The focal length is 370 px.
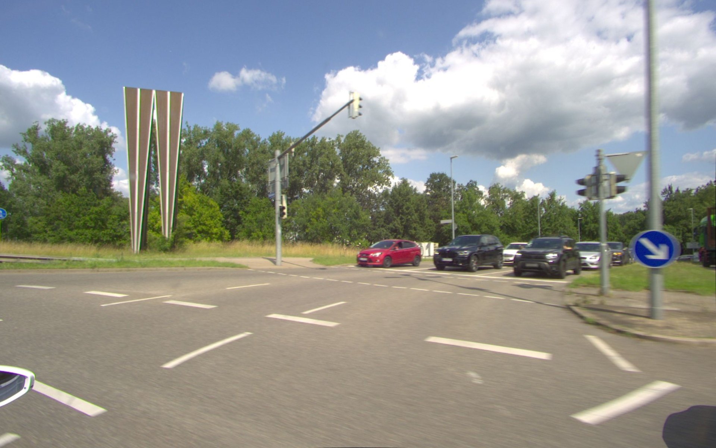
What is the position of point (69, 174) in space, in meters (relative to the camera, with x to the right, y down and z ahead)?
(-51.69, -9.70, 65.40)

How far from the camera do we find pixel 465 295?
9.42 metres

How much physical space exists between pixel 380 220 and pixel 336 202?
28.7 feet

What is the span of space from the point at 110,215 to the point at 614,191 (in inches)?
2642

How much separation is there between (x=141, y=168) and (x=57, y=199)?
4865 cm

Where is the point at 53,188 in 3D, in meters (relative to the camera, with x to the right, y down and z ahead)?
(-55.00, -7.29, 65.92)

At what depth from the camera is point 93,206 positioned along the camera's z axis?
54.7m

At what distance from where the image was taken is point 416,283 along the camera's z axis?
11.9 meters

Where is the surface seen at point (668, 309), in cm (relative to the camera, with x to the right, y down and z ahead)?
(618, 151, 730)

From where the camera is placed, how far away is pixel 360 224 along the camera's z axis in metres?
64.3

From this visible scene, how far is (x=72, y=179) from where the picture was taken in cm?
6609

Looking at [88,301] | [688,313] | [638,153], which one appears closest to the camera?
[688,313]

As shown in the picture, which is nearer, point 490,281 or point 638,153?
point 638,153

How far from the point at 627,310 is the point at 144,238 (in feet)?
96.3

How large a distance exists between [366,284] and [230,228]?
6535 centimetres

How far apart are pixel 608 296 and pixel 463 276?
19.1ft

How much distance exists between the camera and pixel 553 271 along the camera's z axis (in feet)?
44.8

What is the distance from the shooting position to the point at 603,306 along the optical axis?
736cm

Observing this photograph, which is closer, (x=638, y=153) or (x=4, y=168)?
(x=638, y=153)

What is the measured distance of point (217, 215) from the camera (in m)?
60.2

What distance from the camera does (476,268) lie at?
17.0 metres

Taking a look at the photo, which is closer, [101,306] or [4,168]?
[101,306]

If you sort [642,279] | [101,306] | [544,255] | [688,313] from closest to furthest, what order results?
[688,313]
[101,306]
[642,279]
[544,255]
